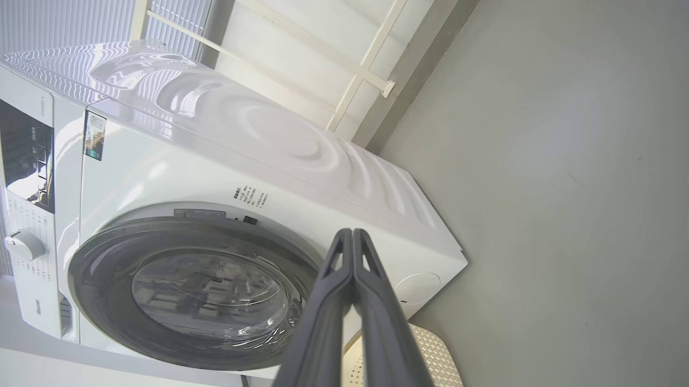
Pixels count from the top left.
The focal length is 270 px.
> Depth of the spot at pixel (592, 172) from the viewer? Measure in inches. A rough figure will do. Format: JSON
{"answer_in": 15}
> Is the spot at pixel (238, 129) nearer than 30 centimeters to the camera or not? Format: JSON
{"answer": false}
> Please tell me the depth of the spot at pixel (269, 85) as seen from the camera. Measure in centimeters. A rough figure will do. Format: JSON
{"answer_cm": 103}
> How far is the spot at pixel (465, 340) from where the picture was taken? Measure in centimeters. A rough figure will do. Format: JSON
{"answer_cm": 47}
